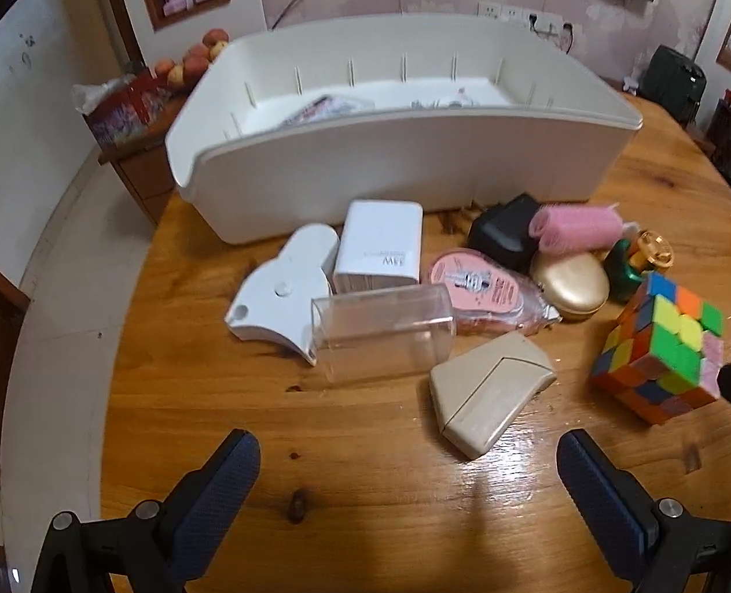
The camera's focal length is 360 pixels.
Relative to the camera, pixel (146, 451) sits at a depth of 7 inches.
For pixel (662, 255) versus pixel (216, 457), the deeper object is pixel (662, 255).
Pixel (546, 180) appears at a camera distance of 8 inches.
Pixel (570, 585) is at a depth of 4 inches.
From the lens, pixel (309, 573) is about 5 inches away.
